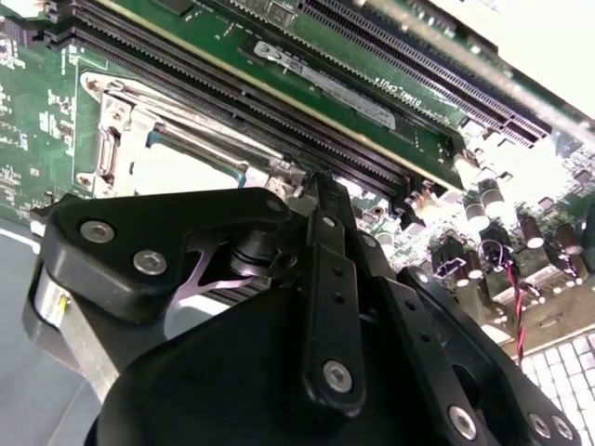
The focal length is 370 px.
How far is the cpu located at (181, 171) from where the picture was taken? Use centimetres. 15.7
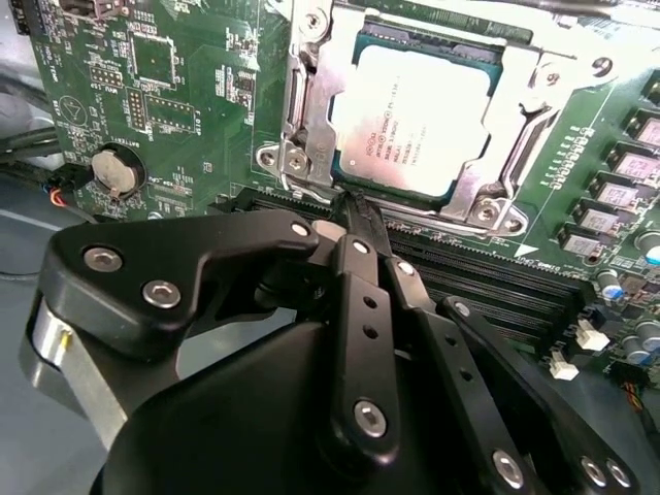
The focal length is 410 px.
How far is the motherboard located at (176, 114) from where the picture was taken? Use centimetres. 15.6
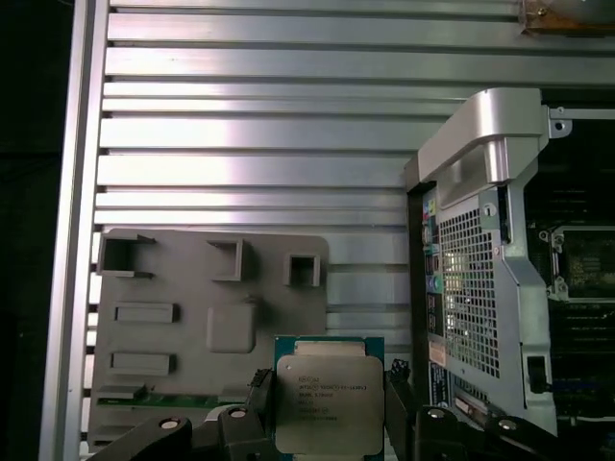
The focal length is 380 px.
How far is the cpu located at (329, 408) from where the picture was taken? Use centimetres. 14.8
